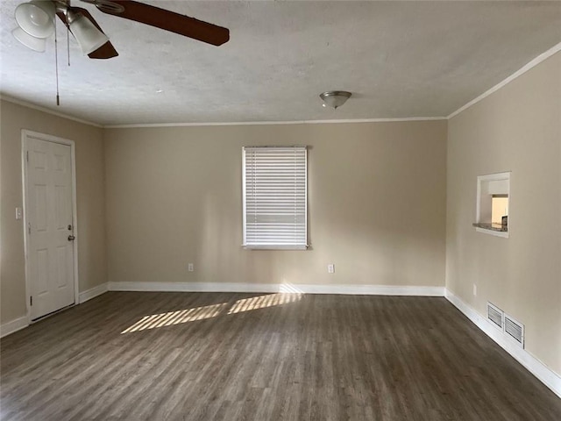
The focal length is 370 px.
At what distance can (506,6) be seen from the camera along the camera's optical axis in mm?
2025

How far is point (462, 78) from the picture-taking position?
10.8 feet

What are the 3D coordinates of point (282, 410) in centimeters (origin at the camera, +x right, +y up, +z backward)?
(1, -134, -248)

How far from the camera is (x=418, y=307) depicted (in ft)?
15.4

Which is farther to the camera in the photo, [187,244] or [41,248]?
[187,244]

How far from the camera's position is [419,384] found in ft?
9.20

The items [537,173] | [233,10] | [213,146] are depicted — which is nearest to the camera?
[233,10]

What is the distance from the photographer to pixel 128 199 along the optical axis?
5.54 metres

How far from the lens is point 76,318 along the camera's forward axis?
4336mm

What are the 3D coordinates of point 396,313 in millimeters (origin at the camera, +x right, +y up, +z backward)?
(1396, -1238, -4453)

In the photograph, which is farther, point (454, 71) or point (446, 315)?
point (446, 315)

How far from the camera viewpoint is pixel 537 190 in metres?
2.87

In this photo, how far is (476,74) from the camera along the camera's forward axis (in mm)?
3180

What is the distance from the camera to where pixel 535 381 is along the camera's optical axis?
282 cm

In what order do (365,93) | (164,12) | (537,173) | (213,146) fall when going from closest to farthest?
(164,12), (537,173), (365,93), (213,146)

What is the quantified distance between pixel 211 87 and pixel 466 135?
298 centimetres

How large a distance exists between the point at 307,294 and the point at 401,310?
4.36ft

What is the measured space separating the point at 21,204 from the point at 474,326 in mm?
5072

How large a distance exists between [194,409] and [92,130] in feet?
14.0

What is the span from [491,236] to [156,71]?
3507 millimetres

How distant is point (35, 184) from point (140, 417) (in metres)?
3.09

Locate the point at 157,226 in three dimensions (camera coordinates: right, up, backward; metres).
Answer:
(-1.83, -0.24, -5.51)

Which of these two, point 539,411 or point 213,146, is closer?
point 539,411
